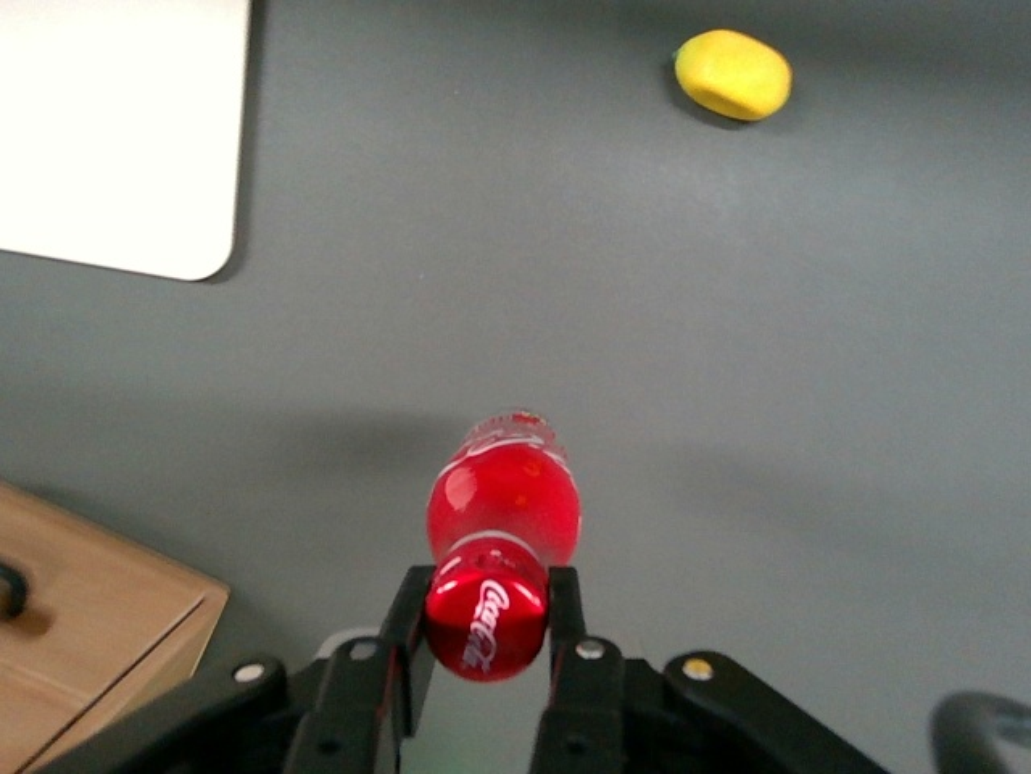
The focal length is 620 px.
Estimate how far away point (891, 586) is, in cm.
56.6
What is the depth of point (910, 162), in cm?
49.4
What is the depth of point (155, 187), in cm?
49.6
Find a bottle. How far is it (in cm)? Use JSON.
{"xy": [503, 511], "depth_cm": 16.9}
